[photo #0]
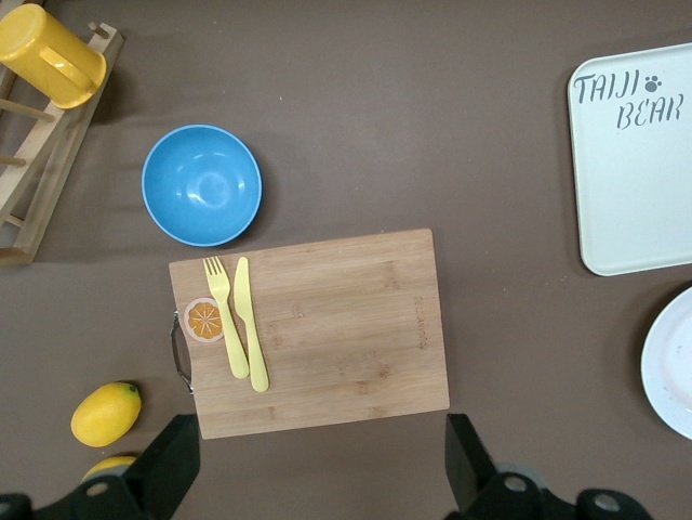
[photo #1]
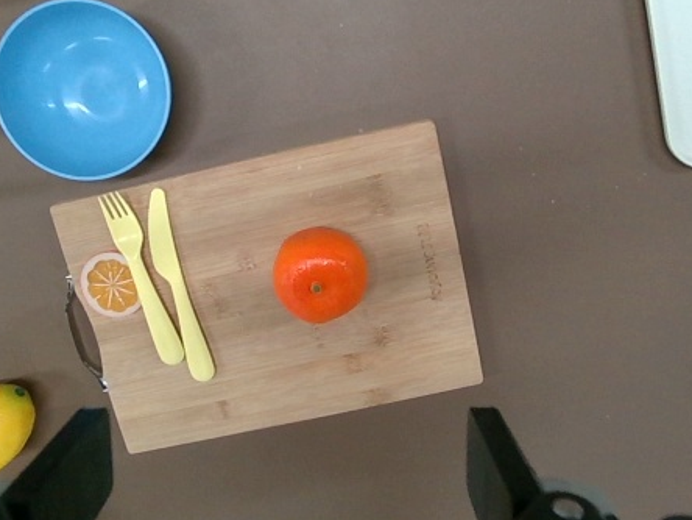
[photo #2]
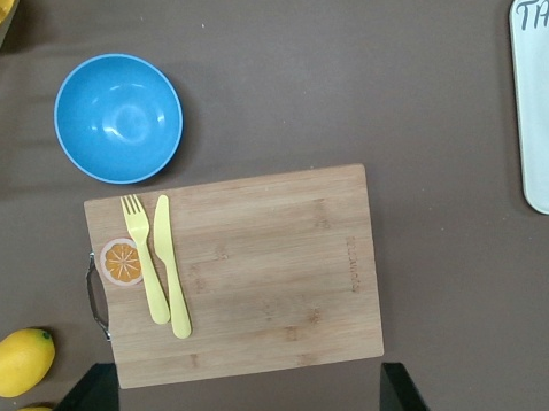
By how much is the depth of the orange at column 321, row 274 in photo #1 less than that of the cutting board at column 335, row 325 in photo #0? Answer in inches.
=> 2.9
